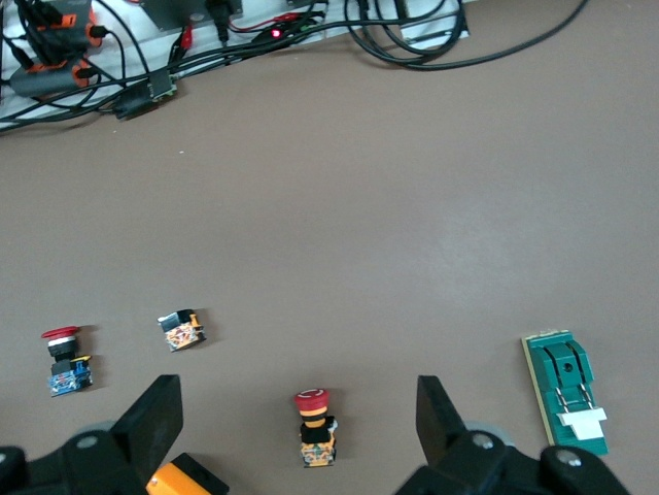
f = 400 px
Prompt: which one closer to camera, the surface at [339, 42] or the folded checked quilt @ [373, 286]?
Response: I can't spot any folded checked quilt.

Prompt: What's the depth of the red-capped button @ [314, 429] in this frame (inches)?
Response: The distance from the camera to the red-capped button @ [314, 429] is 16.6 inches.

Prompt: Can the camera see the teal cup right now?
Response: no

Prompt: Find the distance between the surface at [417, 76] and the surface at [373, 212]. I need it in inches.
Response: In the real scene, the surface at [417, 76] and the surface at [373, 212] are separated by 7.0 inches, point to point.

